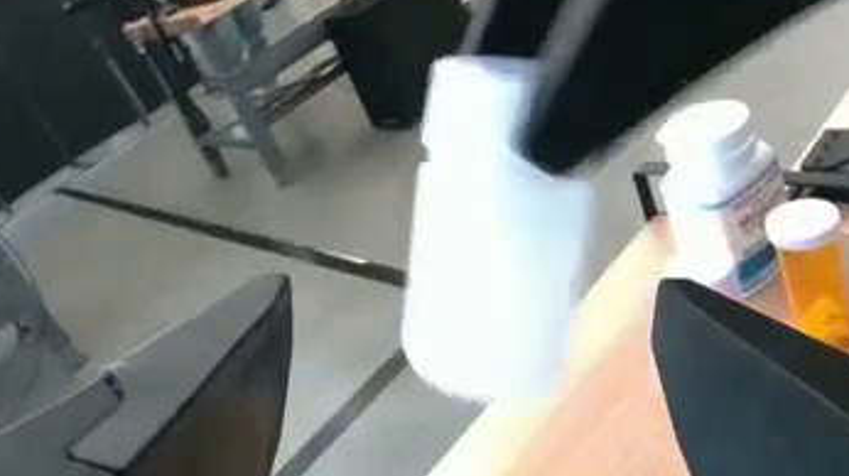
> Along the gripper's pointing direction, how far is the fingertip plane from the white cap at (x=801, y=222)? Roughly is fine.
~19 cm
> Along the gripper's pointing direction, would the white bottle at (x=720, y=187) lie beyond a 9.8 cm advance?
yep
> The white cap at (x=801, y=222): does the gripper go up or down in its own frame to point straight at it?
down
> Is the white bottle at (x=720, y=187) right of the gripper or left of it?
right
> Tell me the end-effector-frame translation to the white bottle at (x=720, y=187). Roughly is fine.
right by 12 cm, down by 7 cm, forward by 23 cm
